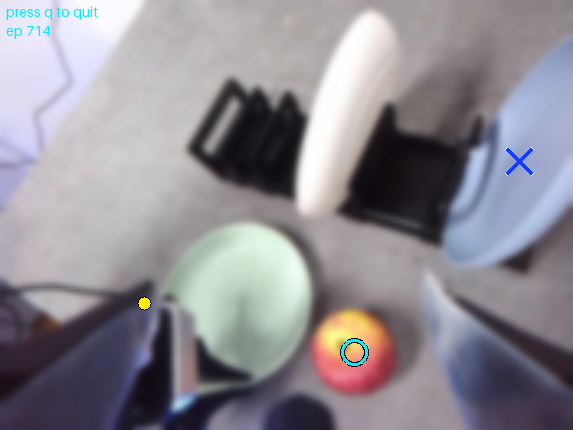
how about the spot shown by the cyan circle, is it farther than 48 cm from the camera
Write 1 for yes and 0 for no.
0
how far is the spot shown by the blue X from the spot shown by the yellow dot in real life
The Euclidean distance from the spot shown by the yellow dot to the spot shown by the blue X measures 35.0 cm.
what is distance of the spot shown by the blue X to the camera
In camera coordinates, the spot shown by the blue X has a depth of 35.7 cm.
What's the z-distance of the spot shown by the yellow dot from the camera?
By my estimate, the spot shown by the yellow dot is 11.2 cm from the camera.
